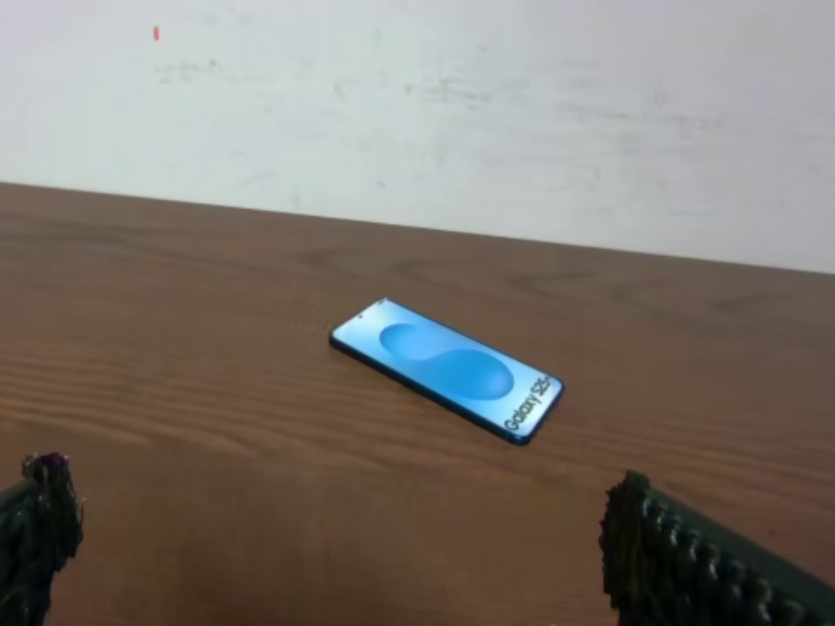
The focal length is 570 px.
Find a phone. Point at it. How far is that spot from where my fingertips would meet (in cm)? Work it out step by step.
Where the fingertips would meet: at (332, 513), depth ~ 9.5 cm
Phone: at (498, 392), depth ~ 37.0 cm
Ahead = object depth - fingertip depth = 37.0 - 9.5 = 27.5 cm
Right of the fingertips ~ 10.6 cm
Down from the fingertips ~ 1.8 cm
Total distance = sqrt(ahead**2 + right**2 + down**2) = sqrt(27.5**2 + 10.6**2 + 1.8**2) = 29.5 cm
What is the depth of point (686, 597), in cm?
7.6
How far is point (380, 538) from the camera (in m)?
0.279
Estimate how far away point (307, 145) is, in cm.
56.0
